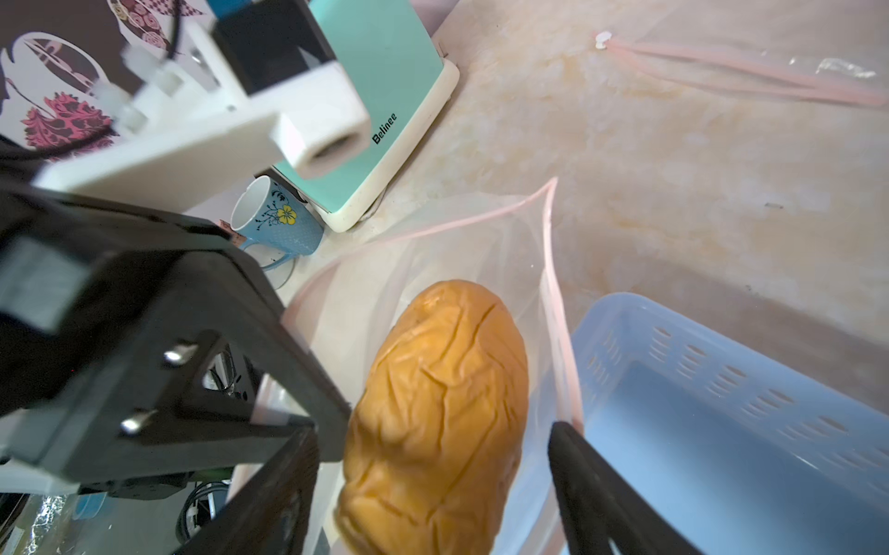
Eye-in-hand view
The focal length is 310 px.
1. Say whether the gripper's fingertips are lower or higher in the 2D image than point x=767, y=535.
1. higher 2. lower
1
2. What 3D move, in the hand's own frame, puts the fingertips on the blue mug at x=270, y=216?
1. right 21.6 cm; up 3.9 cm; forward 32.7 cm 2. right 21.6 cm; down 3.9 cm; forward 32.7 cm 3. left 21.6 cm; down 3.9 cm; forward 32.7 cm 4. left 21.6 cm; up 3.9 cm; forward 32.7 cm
3
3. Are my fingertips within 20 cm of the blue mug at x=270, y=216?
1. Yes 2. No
2
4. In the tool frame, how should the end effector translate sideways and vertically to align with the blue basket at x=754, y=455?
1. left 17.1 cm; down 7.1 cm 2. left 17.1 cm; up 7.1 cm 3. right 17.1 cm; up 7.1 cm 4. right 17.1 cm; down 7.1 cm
4
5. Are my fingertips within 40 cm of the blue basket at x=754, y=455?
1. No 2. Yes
2
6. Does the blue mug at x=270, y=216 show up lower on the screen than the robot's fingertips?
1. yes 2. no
2
